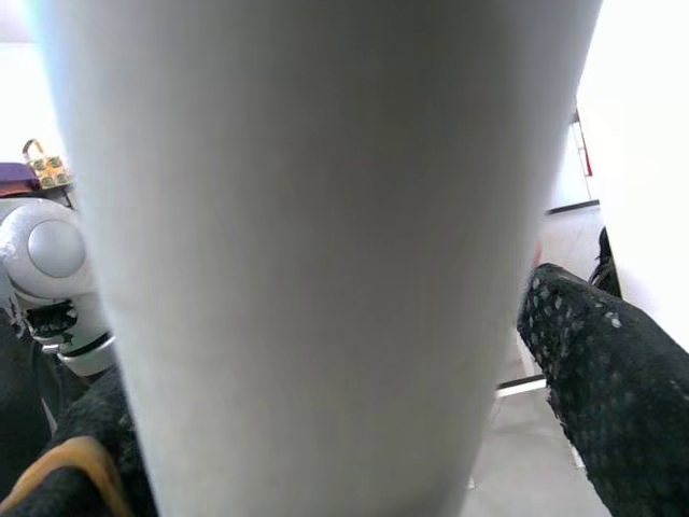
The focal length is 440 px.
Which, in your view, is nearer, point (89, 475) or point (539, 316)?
point (89, 475)

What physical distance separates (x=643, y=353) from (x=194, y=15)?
0.242 ft

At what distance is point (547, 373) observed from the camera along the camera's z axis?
0.269 ft

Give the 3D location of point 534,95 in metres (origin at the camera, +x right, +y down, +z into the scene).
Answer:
(0.027, -0.023, 0.061)

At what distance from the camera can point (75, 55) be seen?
0.062m

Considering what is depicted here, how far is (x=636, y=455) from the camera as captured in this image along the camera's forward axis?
59 millimetres

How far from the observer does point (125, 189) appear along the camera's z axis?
50mm

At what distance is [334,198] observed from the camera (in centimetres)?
4.4

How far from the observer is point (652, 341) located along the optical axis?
6.1 cm

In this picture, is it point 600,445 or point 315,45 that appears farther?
point 600,445

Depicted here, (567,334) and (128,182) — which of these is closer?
(128,182)

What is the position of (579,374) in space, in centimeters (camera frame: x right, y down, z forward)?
(3.8, 1.9, 7.1)

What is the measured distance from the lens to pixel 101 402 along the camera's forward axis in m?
0.063

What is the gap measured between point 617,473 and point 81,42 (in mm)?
98

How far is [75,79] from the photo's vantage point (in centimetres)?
6.4

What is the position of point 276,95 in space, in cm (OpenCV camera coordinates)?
(-0.7, -1.5, 4.2)

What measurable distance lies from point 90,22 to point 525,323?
91mm

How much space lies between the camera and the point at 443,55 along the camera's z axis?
1.63 inches
